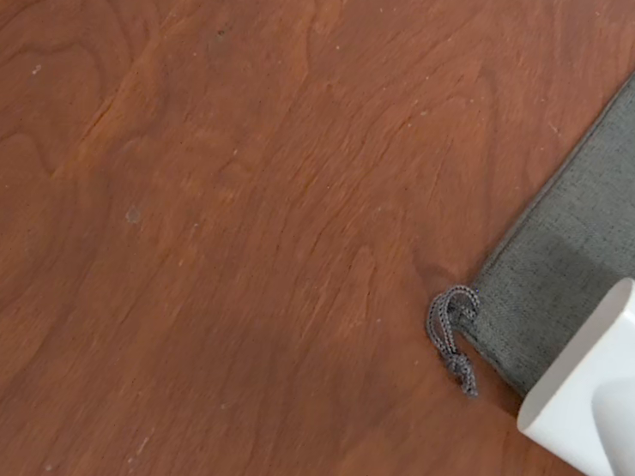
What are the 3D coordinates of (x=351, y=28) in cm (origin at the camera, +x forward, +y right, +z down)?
(29.9, 2.0, -9.8)

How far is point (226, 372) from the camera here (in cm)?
22.5

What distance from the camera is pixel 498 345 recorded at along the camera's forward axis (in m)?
0.236

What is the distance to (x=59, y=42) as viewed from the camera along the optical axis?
0.913 ft

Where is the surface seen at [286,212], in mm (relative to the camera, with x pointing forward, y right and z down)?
(255, -11, -9)

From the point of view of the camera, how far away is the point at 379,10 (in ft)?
1.005

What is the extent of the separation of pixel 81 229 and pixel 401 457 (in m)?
0.147

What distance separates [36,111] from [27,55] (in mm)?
26

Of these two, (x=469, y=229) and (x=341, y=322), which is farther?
(x=469, y=229)

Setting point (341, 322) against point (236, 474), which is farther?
point (341, 322)

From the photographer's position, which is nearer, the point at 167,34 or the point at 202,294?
the point at 202,294

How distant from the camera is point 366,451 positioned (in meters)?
0.217

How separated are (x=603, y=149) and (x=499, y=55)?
73 millimetres

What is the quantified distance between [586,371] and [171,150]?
186 mm

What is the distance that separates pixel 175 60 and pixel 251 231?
0.085m

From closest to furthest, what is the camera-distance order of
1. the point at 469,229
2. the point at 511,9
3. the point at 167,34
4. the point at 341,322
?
the point at 341,322 → the point at 469,229 → the point at 167,34 → the point at 511,9

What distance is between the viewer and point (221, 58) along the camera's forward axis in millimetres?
283

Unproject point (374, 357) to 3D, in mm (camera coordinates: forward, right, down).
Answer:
(232, 25, 46)

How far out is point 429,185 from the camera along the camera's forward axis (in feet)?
0.874

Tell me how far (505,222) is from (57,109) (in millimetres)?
196

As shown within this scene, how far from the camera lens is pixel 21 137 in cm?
25.8

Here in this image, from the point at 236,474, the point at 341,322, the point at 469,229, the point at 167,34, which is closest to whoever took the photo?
the point at 236,474

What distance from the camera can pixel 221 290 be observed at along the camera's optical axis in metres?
0.238
